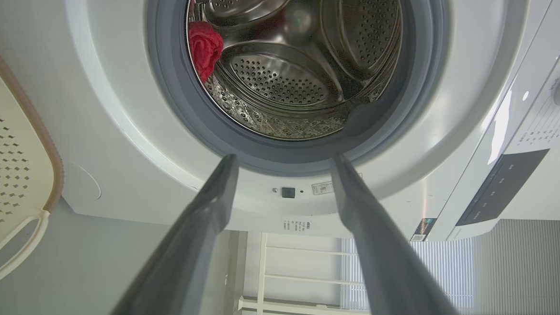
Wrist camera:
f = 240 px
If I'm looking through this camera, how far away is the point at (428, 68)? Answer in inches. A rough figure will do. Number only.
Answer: 10
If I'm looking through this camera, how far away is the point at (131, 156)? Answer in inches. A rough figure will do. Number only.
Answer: 14
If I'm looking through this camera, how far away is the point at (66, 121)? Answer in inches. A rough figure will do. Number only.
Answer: 13
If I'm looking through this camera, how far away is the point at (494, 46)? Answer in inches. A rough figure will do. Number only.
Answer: 9
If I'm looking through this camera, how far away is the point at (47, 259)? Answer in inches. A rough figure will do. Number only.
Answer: 18
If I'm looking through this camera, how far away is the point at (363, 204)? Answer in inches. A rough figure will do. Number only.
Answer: 3
